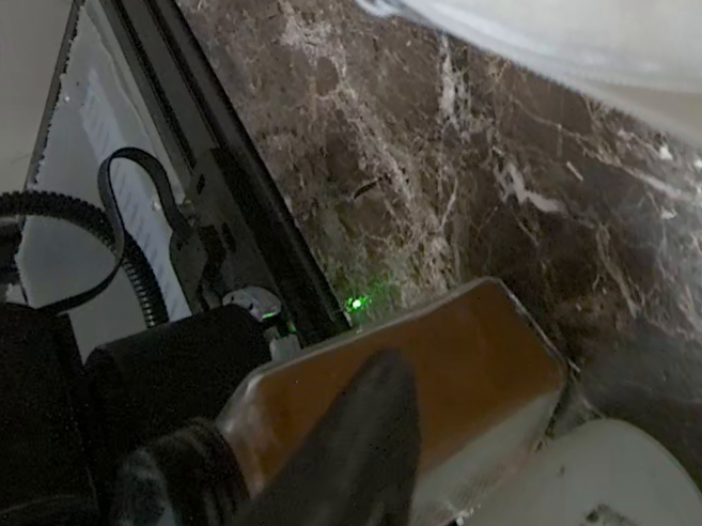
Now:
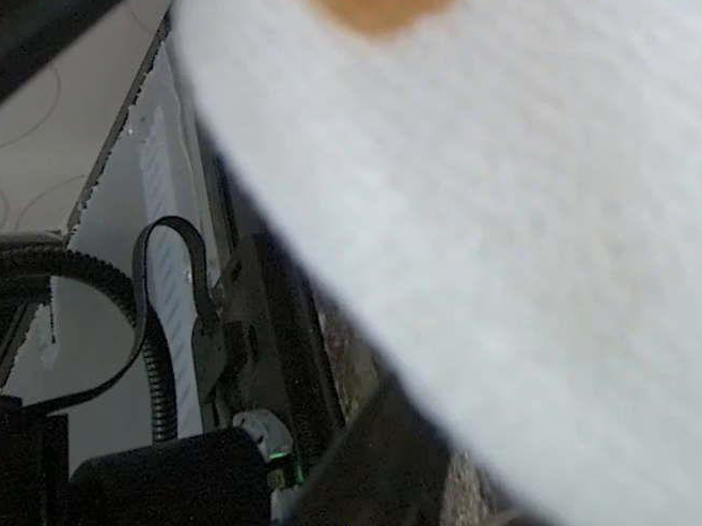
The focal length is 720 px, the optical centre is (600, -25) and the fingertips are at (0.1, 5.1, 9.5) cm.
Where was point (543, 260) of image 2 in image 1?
out of view
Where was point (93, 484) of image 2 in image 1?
[105, 364]
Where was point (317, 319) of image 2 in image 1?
[283, 201]
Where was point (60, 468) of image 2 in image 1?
[73, 354]
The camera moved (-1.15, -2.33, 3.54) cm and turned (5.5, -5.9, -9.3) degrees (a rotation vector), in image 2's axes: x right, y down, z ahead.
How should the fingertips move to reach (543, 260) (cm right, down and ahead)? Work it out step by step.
In image 1: out of view, so can't triangulate
Estimated depth ~ 4.2 cm
Right of the camera ~ -0.3 cm
Down from the camera ~ 1.5 cm
Offset = (right, down, depth) - fingertips = (-0.3, 1.5, 4.2) - (0.1, 5.1, 9.5) = (-0.4, -3.6, -5.3) cm
Would the fingertips close on that exact spot? no
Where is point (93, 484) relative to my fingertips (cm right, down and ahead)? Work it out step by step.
In image 1: (105, 364)
Lens distortion: small
With the camera's turn undone = (105, 364) rotated by (-5.5, 5.9, 9.3) degrees = (126, 347)
Parallax in y = 347 - 484 = -137 px
Pixels from centre = 347 - (-25) = 372 px
Depth = (focal length * move down - pixels from centre * move ahead) / parallax = (720 * (-2.33) - 372 * 3.54) / (-137) = (-1677.6 - 1316.88) / (-137) = -2994.48 / (-137) = 21.9 cm
Right of the camera ~ -15.5 cm
Down from the camera ~ 14.5 cm
Offset = (right, down, depth) - fingertips = (-15.5, 14.5, 21.9) - (0.1, 5.1, 9.5) = (-15.6, 9.4, 12.4) cm
Would the fingertips close on that exact spot? no
